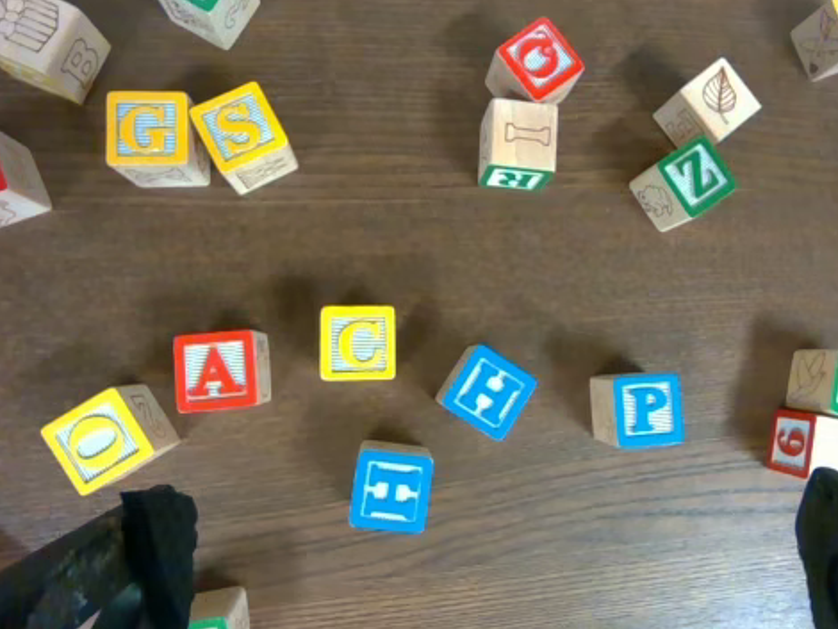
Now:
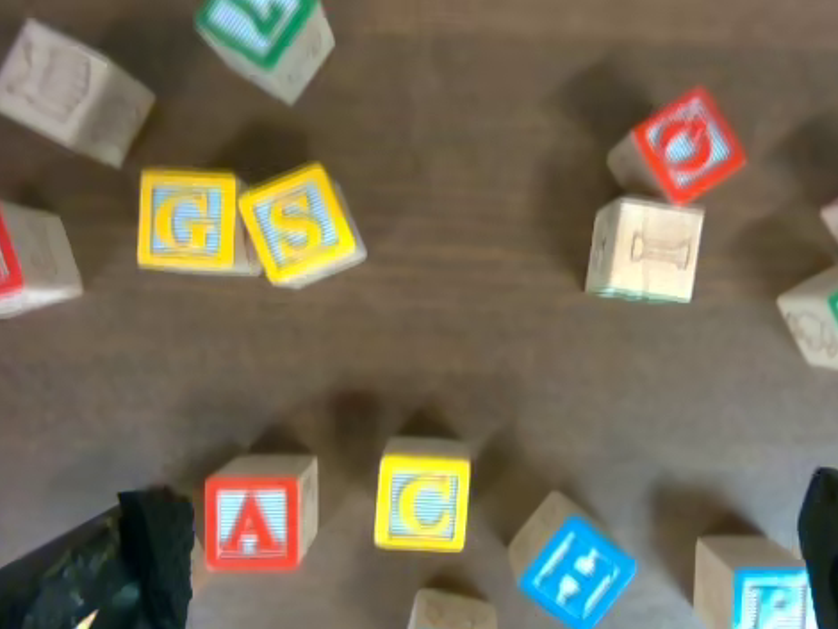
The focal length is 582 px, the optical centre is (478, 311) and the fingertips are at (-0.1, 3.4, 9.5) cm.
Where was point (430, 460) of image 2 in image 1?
[362, 307]
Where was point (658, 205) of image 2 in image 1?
[523, 101]
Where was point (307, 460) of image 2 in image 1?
[259, 332]
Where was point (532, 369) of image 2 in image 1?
[440, 249]
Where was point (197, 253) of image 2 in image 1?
[156, 155]
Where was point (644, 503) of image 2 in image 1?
[544, 352]
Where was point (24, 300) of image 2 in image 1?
[1, 212]
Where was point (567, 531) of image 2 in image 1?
[478, 357]
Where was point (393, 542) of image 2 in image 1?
[335, 376]
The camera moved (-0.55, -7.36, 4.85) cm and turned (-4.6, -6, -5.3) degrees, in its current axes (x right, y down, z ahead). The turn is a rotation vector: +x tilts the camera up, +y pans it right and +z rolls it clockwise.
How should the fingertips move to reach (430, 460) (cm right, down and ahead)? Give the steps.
In image 1: (362, 307)
Lens distortion: small
Without the rotation = (362, 307) rotated by (4.6, 6, 5.3) degrees = (427, 253)
Shift in y = 253 − 460 = -207 px
Pixels from centre = 253 − 311 = -58 px
Depth = (focal length × move down − pixels from centre × move ahead) / shift = (582 × (-7.36) − (-58) × 4.85) / (-207) = (-4283.52 − (-281.3)) / (-207) = -4002.22 / (-207) = 19.3 cm
Right of the camera = (x − centre x) × depth / focal length = (430 − 478) × 19.3 / 582 = -1.6 cm
Down from the camera = (y − centre y) × depth / focal length = (460 − 311) × 19.3 / 582 = 4.9 cm
Offset = (right, down, depth) − fingertips = (-1.6, 4.9, 19.3) − (-0.1, 3.4, 9.5) = (-1.5, 1.5, 9.8) cm
Is that point where the fingertips would close? no
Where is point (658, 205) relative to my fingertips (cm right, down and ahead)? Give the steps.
In image 1: (523, 101)
Lens distortion: small
Without the rotation = (523, 101) rotated by (4.6, 6, 5.3) degrees = (610, 51)
Shift in y = 51 − 205 = -154 px
Pixels from centre = 51 − 311 = -260 px
Depth = (focal length × move down − pixels from centre × move ahead) / shift = (582 × (-7.36) − (-260) × 4.85) / (-154) = (-4283.52 − (-1261)) / (-154) = -3022.52 / (-154) = 19.6 cm
Right of the camera = (x − centre x) × depth / focal length = (658 − 478) × 19.6 / 582 = 6.1 cm
Down from the camera = (y − centre y) × depth / focal length = (205 − 311) × 19.6 / 582 = -3.6 cm
Offset = (right, down, depth) − fingertips = (6.1, -3.6, 19.6) − (-0.1, 3.4, 9.5) = (6.2, -7.0, 10.1) cm
Is that point where the fingertips would close? no
